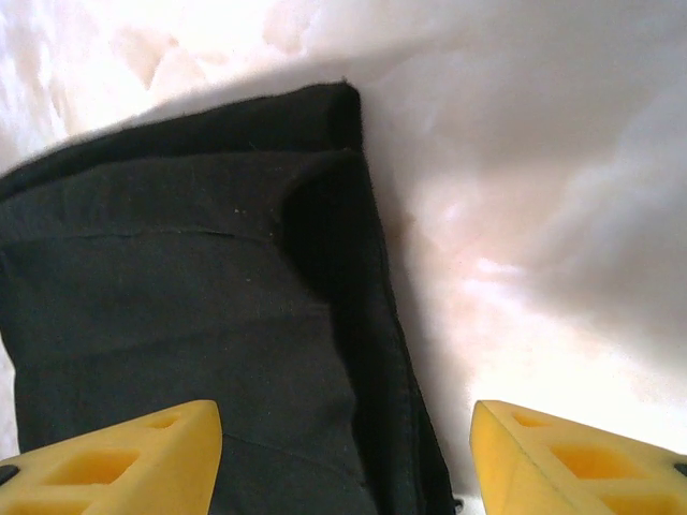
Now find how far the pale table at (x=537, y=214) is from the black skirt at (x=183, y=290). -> ~14.9 cm.
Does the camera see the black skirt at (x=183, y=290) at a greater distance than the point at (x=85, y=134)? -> Nope.
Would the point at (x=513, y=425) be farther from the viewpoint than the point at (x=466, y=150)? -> Nope.
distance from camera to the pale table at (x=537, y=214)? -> ~11.0 cm.
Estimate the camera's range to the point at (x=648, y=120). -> ~9.3 cm.
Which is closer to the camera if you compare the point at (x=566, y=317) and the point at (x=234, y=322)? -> The point at (x=566, y=317).
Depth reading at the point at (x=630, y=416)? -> ~10.7 cm.
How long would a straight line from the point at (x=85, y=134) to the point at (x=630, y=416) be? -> ~27.8 cm.
